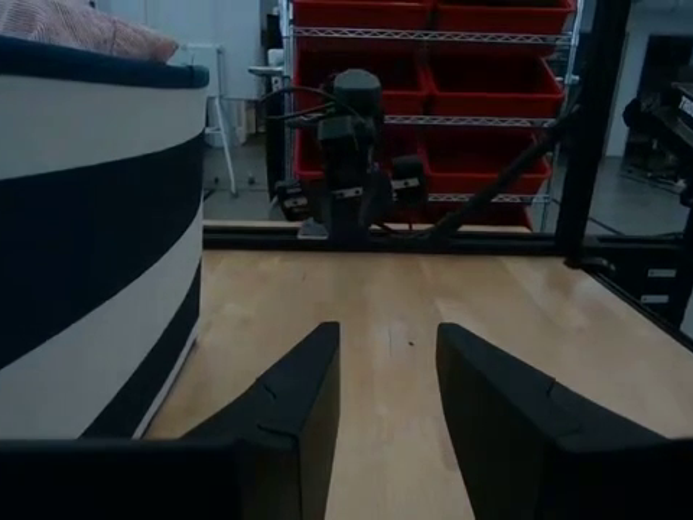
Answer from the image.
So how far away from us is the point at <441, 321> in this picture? ~0.53 m
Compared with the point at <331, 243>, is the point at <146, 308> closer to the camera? yes
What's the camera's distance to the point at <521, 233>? ~0.80 m
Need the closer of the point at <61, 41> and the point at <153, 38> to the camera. the point at <61, 41>
